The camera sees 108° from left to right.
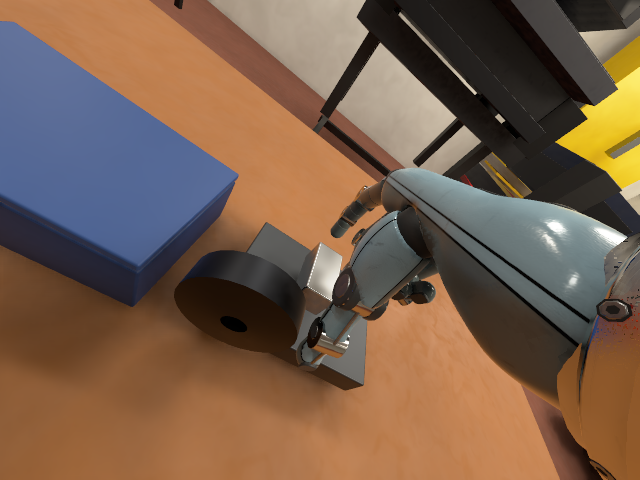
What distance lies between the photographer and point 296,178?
452 millimetres

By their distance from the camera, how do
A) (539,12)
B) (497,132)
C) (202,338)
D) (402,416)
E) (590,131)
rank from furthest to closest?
1. (590,131)
2. (497,132)
3. (539,12)
4. (402,416)
5. (202,338)

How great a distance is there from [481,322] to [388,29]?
6.210ft

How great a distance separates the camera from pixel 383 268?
106mm

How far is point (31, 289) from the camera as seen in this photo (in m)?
0.166

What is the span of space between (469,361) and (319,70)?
181.14 inches

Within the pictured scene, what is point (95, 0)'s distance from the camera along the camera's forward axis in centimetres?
41.5

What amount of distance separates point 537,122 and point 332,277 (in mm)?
2106

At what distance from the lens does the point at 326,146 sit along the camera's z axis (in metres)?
0.632

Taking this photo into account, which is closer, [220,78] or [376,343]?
[376,343]

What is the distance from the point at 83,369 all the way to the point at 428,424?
0.357 meters

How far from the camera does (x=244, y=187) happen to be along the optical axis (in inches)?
13.92

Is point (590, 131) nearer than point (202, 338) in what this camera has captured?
No

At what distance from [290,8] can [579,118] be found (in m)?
3.927

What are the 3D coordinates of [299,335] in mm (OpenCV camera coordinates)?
(-19, 87, 213)

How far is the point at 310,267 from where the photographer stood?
0.696ft

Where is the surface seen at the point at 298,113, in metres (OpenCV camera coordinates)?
(-0.279, -1.639, 3.022)

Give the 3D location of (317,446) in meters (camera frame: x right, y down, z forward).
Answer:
(-0.002, 0.186, 0.211)

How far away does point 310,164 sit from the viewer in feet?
1.702

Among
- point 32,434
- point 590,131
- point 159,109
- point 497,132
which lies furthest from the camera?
point 590,131

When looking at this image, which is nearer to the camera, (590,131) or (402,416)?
(402,416)

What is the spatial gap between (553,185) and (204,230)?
78.0 cm

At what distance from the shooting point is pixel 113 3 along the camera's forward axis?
443 mm
